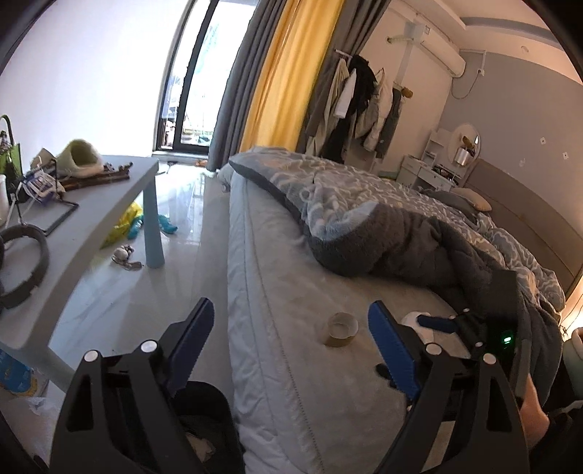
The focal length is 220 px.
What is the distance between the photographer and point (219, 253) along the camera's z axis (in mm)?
1019

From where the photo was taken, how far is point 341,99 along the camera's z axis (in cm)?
145.1

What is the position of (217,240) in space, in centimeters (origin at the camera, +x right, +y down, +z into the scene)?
(-36.6, -0.9, 109.5)

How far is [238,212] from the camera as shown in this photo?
71.9 cm

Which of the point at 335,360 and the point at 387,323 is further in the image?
the point at 335,360

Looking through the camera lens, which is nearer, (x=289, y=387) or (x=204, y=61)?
(x=289, y=387)

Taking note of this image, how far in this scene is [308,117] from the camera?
1.641m

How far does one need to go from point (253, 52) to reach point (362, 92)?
935 mm

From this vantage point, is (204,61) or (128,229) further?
(204,61)

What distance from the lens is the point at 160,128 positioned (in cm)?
173.2

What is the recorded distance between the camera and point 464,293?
1.389 feet

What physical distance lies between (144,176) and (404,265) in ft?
2.287

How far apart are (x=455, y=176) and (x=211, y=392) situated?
8.254ft

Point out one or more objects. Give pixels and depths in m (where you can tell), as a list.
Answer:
- bin (207,411)
- tape roll (342,330): 0.277 m

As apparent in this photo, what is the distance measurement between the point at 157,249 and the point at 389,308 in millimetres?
859

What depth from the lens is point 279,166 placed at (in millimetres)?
713

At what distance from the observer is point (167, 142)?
74.49 inches

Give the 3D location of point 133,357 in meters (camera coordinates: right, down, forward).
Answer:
(-0.060, 0.044, 0.061)
